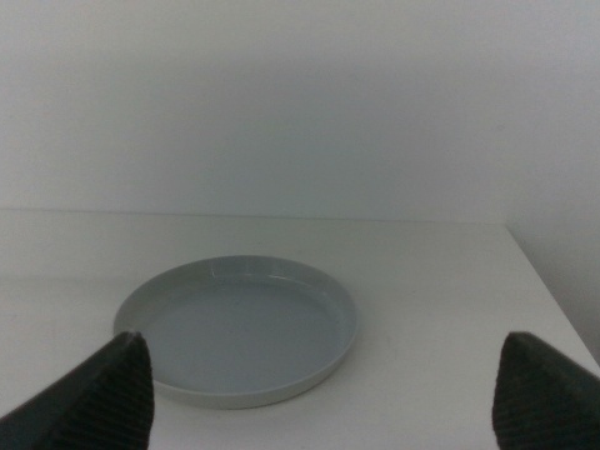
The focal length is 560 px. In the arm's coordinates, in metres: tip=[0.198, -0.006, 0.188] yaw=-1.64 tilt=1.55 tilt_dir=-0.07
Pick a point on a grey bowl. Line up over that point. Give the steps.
Grey bowl: at (235, 328)
Spot straight below the gripper: below the picture
Gap right in the picture ≈ -0.053 m
Gap up in the picture ≈ 0.292 m
Picture right, in the arm's axes = (cos(yaw), sin(yaw)) = (cos(-1.64), sin(-1.64)) = (-0.069, -0.998)
Picture up, in the arm's axes = (-sin(yaw), cos(yaw)) = (0.998, -0.069)
Move = gap right × picture right + gap up × picture up = -0.053 × (-0.069, -0.998) + 0.292 × (0.998, -0.069) = (0.295, 0.033) m
Target = tip + move = (0.198, -0.006) + (0.295, 0.033) = (0.493, 0.027) m
Distance to move = √(0.295² + 0.033²) = 0.297 m
Already lined up (within 0.02 m)? 0.297 ≥ 0.02, so no
